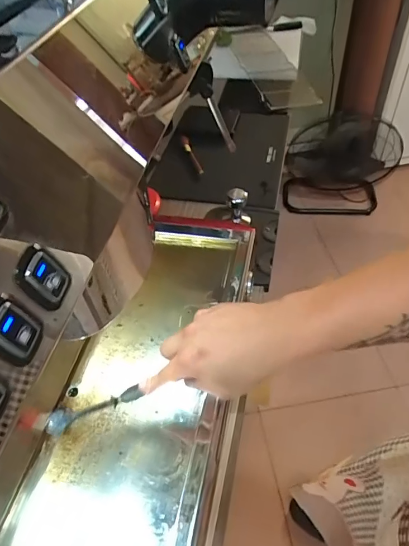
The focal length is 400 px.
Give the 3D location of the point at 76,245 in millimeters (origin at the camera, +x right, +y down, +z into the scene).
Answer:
(-546, -118, 1730)

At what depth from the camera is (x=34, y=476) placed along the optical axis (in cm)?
41.7

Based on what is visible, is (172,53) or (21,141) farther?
(21,141)

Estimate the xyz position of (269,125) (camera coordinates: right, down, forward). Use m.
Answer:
(0.179, -0.409, 1.118)

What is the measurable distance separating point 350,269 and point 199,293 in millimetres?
1229

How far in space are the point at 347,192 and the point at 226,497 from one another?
178.2 cm

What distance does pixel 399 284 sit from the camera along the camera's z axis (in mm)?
1892

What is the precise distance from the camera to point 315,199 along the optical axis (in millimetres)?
2023

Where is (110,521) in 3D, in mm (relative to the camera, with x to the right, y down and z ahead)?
(-135, 356, 579)

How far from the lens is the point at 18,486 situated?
15.92 inches

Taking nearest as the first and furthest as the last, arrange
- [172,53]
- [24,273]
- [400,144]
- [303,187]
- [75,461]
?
[24,273] → [172,53] → [75,461] → [400,144] → [303,187]

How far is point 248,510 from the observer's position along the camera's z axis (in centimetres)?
119.8

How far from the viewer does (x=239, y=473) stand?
122.9 cm

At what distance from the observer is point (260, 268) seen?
737mm

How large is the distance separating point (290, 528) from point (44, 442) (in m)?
1.02

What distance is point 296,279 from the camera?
1.91m

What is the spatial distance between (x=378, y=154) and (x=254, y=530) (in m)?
1.53

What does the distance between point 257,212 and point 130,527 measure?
1.954ft

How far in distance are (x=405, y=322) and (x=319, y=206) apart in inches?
69.20

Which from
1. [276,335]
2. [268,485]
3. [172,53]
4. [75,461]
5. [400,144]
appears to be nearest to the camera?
[172,53]

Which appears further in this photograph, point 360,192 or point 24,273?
point 360,192

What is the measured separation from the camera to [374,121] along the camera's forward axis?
1.60 meters

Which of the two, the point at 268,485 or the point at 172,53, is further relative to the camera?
the point at 268,485
